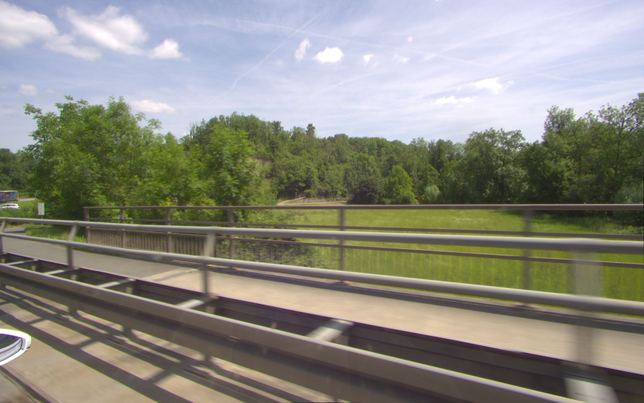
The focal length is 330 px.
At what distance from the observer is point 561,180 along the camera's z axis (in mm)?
59129

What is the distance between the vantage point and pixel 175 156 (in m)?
12.5

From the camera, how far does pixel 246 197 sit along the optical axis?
12.4m

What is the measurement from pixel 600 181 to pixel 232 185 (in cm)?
7345

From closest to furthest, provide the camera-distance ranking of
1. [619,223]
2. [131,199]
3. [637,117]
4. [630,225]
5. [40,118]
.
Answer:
[131,199], [40,118], [630,225], [619,223], [637,117]

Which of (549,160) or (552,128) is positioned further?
(552,128)

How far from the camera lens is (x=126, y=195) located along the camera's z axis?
534 inches

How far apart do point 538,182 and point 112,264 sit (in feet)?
256

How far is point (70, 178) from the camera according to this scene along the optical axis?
52.4 ft

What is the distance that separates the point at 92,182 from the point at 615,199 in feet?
224

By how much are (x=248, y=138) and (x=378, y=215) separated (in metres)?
56.5

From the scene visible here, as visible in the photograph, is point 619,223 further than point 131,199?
Yes

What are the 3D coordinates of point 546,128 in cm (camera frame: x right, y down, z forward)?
(5023, -1708, 7375)

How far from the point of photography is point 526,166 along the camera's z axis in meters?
75.2

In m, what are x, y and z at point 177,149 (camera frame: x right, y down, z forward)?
(-5.45, -2.09, 12.40)

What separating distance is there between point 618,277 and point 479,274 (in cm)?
912

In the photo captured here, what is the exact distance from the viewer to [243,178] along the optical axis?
1185cm

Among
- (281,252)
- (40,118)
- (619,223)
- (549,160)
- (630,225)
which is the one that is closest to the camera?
(281,252)

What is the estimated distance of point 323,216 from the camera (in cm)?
6141

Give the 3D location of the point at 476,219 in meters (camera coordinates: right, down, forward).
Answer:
(26.86, 1.90, 57.32)

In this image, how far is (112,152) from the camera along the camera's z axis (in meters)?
14.1

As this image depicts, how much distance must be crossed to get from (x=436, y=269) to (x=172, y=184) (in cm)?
1729

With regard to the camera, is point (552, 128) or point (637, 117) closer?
point (637, 117)
